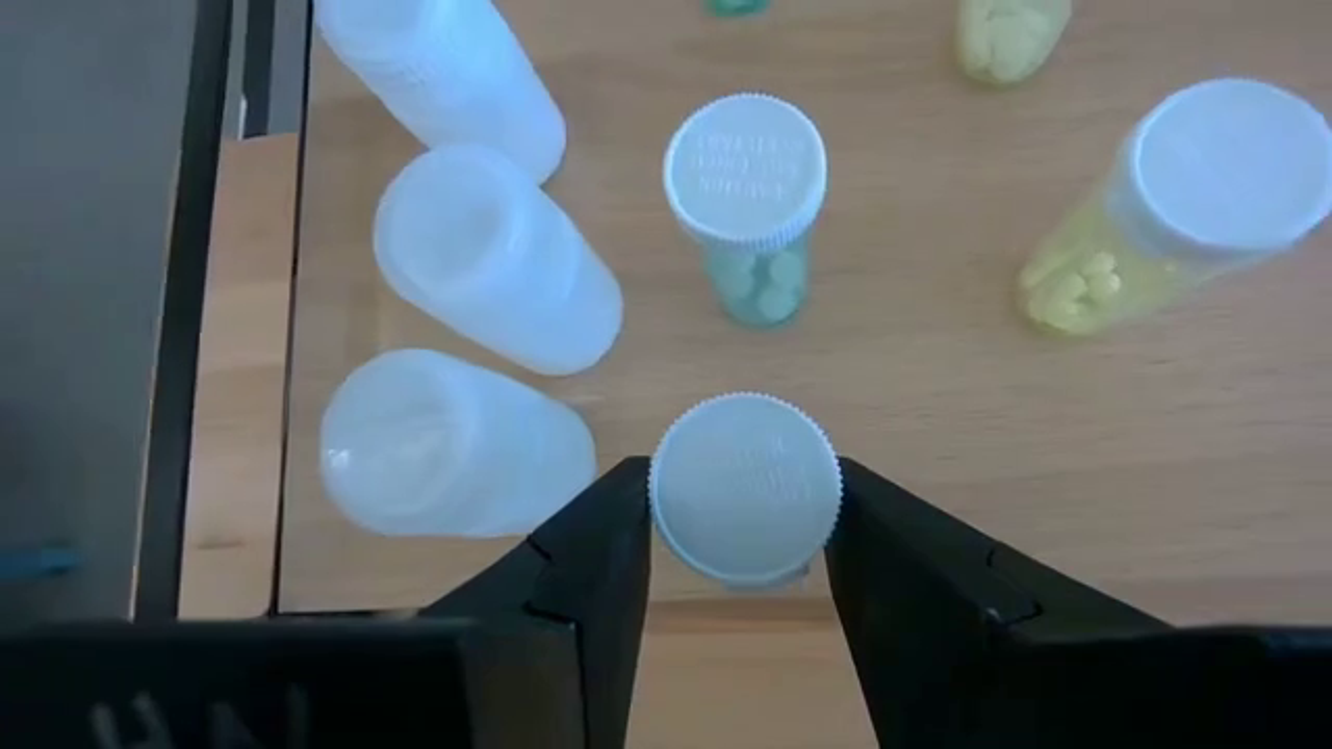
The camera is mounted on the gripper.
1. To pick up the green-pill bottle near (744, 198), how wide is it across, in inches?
That'd be about 1.0 in.
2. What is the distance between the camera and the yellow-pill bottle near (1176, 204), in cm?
It's roughly 9.6 cm from the lens.
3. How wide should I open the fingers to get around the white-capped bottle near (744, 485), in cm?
Around 2.7 cm across.
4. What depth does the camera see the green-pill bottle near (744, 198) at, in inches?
About 4.3 in from the camera.
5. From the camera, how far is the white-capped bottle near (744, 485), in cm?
I'd estimate 9.4 cm.
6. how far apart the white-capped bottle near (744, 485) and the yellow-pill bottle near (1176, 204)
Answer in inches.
Close to 2.9 in.
